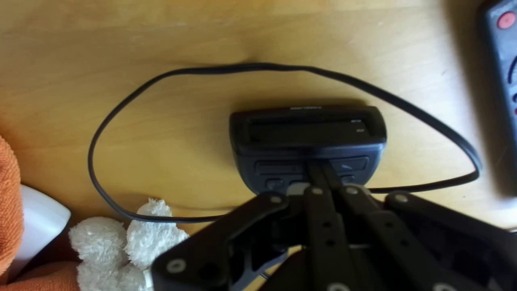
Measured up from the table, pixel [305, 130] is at 2.5 centimetres.
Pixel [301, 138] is 3.1 centimetres above the table.
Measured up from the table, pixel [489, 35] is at 2.1 centimetres.
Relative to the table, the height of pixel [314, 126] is 2.2 centimetres.
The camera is 18.6 centimetres above the table.
